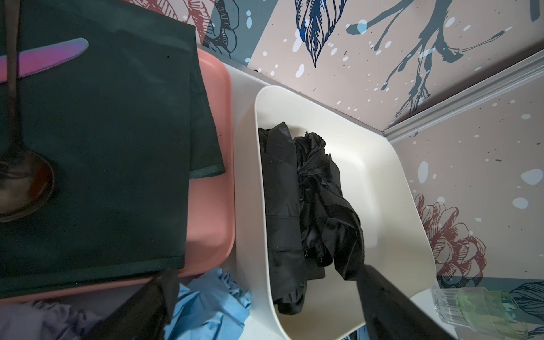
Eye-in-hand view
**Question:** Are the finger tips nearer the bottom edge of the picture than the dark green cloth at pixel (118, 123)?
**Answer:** yes

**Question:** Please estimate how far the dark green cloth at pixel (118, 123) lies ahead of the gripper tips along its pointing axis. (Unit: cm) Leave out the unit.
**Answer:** 11.8

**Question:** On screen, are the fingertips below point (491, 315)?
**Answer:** no

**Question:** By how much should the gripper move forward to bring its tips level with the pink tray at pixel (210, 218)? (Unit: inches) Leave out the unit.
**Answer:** 4.0

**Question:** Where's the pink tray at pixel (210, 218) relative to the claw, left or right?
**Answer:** left

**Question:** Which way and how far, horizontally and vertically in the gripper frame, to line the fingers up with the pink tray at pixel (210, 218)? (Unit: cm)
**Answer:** left 6.4, down 5.5

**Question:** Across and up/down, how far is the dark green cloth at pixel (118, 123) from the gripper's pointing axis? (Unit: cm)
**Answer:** left 14.4, up 4.0

